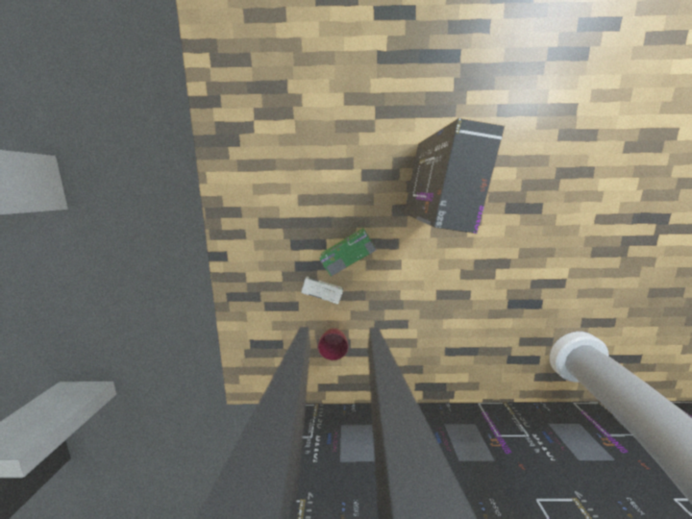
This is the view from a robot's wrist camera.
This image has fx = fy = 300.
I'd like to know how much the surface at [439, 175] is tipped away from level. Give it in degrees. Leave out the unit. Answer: 90
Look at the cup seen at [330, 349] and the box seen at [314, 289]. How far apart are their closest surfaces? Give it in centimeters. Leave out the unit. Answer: 4.5
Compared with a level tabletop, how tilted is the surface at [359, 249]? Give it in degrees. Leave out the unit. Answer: 0
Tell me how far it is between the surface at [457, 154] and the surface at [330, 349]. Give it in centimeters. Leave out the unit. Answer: 37.7
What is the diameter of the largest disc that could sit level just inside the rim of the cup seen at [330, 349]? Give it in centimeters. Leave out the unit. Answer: 4.9
